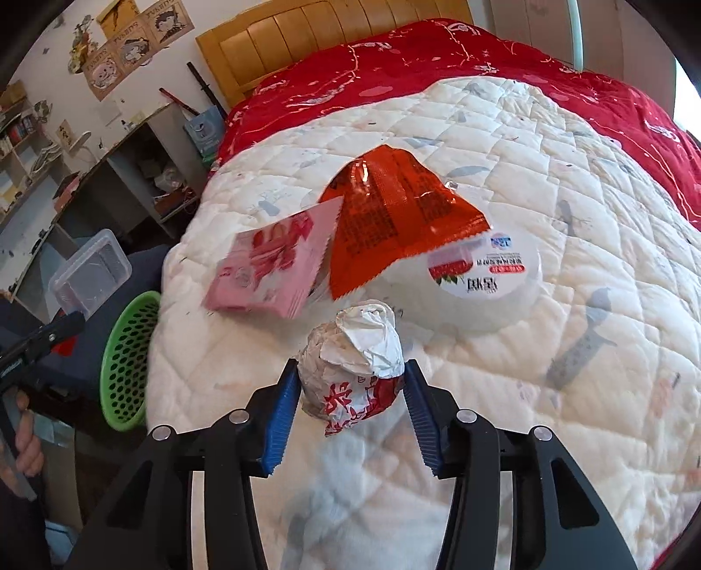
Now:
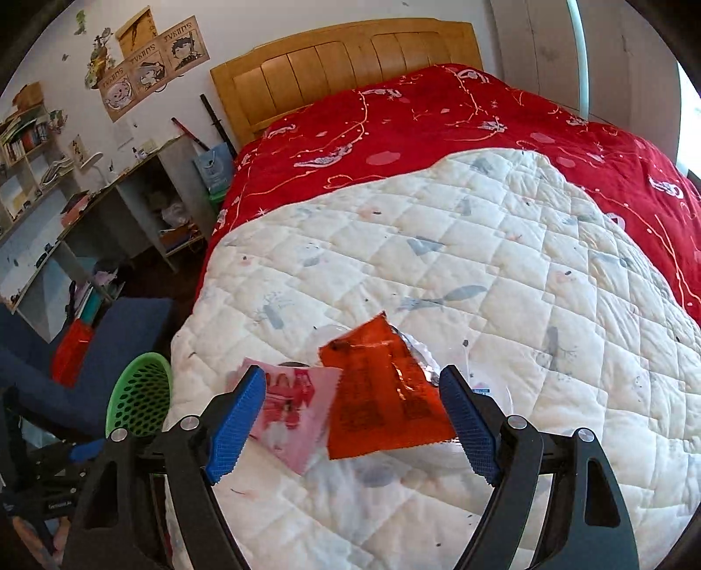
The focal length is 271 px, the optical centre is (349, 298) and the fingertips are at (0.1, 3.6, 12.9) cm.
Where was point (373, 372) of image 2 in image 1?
[380, 183]
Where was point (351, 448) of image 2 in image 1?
[358, 275]
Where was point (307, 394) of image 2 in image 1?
[305, 228]
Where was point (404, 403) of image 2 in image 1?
[420, 202]
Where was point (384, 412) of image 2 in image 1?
[395, 218]
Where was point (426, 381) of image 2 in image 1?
[444, 186]
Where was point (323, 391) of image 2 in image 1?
[322, 221]
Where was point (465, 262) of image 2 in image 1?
[464, 152]
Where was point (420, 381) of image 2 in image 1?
[434, 184]
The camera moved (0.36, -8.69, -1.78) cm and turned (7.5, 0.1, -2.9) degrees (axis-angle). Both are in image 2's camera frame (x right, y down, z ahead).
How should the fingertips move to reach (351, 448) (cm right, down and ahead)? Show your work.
In image 1: (358, 275)
Lens distortion: too large to triangulate
Depth: about 14.7 cm
Right of the camera: about 0.1 cm
Down from the camera: about 9.1 cm
From the fingertips = (right, down, depth) - fingertips = (0.1, 9.1, 14.7) - (0.1, 3.6, 12.9) = (0.0, 5.5, 1.8) cm
Between the fingers? no
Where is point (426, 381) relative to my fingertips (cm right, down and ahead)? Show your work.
In image 1: (444, 186)
Lens distortion: too large to triangulate
Depth: about 14.7 cm
Right of the camera: about 4.4 cm
Down from the camera: about 4.8 cm
From the fingertips = (right, down, depth) - fingertips = (4.4, 4.8, 14.7) - (0.1, 3.6, 12.9) = (4.3, 1.2, 1.8) cm
Between the fingers? maybe
